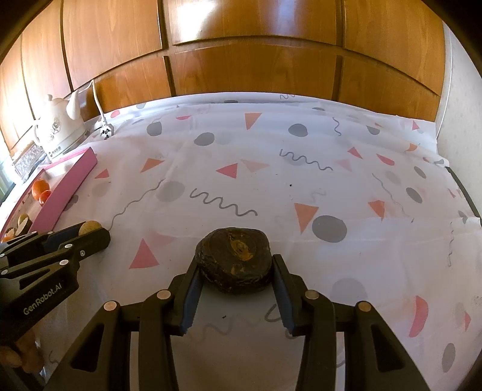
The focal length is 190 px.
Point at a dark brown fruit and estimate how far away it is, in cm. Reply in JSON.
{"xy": [233, 260], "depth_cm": 10.2}
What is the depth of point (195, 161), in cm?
21.6
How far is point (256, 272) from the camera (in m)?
0.098
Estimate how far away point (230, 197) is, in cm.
17.0
